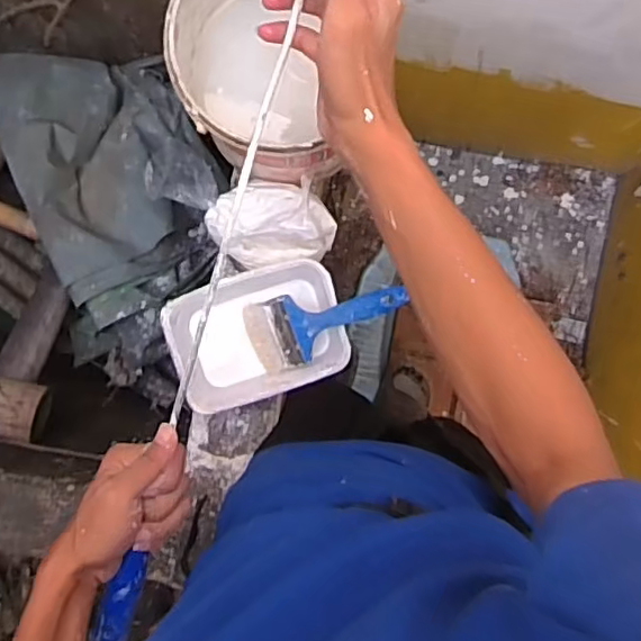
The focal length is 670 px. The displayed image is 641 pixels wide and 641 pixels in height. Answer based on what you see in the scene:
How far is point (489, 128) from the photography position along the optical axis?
4.493 ft

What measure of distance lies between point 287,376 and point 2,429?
391 millimetres

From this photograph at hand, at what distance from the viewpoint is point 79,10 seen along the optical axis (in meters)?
1.07

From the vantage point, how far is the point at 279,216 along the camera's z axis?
0.68 m

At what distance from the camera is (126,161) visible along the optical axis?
1.02m

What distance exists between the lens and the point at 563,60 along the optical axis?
35.71 inches

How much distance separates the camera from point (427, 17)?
0.84 meters

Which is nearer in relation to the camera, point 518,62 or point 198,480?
point 198,480

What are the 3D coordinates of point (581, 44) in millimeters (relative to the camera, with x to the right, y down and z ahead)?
(332, -350, 854)

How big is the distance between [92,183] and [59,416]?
1.591 feet

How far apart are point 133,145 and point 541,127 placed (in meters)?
0.77

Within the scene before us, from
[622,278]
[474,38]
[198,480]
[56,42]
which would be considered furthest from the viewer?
[622,278]

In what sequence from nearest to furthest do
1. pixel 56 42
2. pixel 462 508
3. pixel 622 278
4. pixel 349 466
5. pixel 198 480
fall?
1. pixel 462 508
2. pixel 349 466
3. pixel 198 480
4. pixel 56 42
5. pixel 622 278

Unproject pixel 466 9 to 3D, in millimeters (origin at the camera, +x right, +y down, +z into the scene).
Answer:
(177, -379, 819)

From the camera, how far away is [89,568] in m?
0.46

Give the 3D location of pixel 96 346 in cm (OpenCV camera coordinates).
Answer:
(-37.4, 4.4, 112.0)

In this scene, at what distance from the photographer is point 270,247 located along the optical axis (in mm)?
704

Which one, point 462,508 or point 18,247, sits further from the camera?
point 18,247

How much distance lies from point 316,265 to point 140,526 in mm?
311

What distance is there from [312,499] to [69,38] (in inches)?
38.91

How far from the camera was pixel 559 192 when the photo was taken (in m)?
1.44

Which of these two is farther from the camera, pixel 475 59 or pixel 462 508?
pixel 475 59

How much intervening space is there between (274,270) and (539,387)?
0.35 meters
